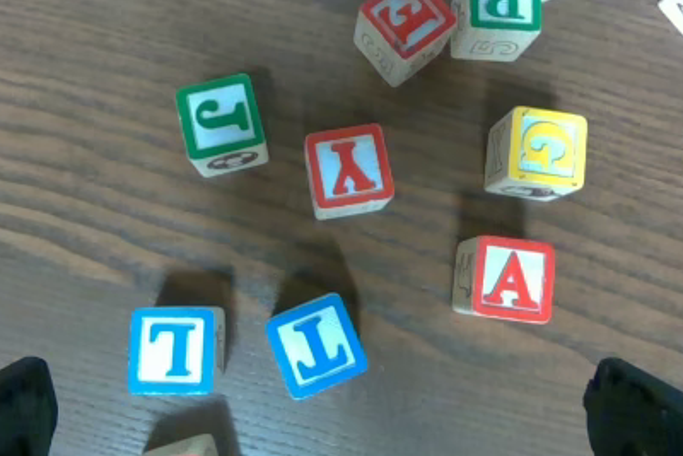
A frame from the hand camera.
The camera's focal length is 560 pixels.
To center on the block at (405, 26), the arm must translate right.
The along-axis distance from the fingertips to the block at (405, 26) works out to 16 centimeters.
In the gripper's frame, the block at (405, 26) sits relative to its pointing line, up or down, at 3 centimeters up.
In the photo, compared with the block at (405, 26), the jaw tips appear lower.
